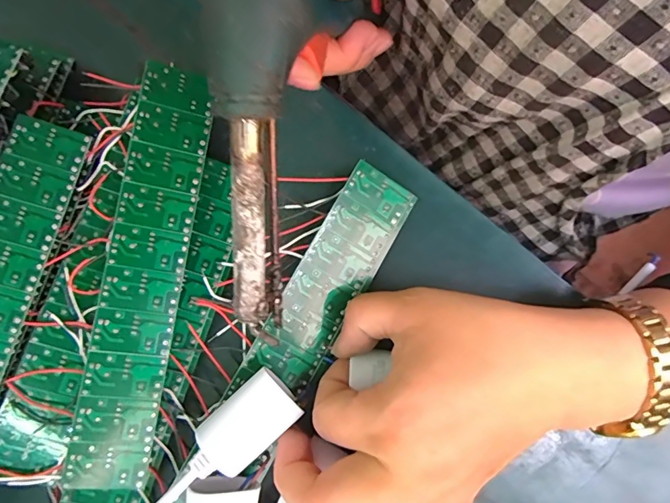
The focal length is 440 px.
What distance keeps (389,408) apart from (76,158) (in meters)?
0.186

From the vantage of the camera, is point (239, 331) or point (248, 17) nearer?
point (248, 17)

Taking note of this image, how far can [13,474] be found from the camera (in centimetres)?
20.2

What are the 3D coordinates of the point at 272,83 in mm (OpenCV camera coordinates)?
(-22, -60, 159)

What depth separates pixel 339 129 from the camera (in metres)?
0.259

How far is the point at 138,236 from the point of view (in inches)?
8.36

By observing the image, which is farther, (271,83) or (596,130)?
(596,130)

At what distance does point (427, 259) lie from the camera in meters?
0.239

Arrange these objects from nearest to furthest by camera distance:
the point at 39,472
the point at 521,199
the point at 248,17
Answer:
the point at 248,17 → the point at 39,472 → the point at 521,199

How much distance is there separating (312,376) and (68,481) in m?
0.117

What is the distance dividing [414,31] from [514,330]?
0.157 meters

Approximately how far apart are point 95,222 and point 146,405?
93 millimetres

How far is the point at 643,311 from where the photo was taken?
186mm

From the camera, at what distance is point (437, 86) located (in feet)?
0.738

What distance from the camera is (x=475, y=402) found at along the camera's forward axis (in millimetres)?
165

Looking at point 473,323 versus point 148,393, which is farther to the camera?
point 148,393

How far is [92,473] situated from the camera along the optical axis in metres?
0.199

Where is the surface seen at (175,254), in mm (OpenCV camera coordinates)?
(-79, 2, 218)

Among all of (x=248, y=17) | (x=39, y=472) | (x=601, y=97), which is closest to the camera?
(x=248, y=17)

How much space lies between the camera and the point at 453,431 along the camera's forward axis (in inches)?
6.44

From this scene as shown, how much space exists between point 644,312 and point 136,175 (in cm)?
23.3

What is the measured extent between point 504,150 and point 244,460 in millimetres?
209

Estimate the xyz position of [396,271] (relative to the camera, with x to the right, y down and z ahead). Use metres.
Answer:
(0.033, 0.011, 0.238)
